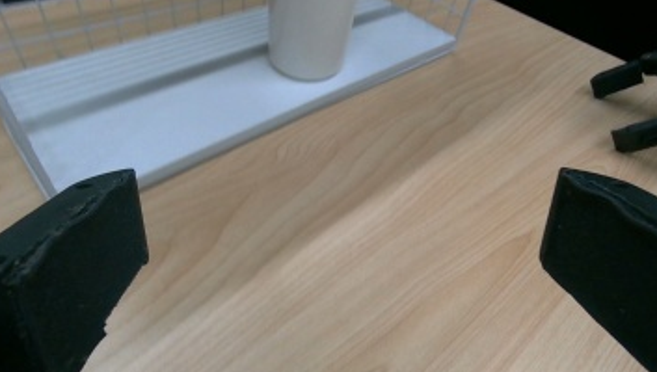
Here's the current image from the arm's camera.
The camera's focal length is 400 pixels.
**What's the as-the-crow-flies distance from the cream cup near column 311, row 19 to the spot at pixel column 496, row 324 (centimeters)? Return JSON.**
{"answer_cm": 23.4}

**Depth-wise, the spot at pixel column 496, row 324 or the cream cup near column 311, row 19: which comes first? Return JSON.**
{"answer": "spot at pixel column 496, row 324"}

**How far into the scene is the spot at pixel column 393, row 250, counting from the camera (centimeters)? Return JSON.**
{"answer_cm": 25.2}

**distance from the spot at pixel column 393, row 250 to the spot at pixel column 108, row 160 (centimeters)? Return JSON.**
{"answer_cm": 18.7}

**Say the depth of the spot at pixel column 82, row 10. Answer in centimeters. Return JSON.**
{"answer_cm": 39.6}

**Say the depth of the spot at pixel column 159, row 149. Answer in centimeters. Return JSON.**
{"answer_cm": 25.9}

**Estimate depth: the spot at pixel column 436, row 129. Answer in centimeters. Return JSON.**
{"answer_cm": 34.5}

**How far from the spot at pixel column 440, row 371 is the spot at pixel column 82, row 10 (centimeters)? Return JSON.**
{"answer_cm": 45.0}

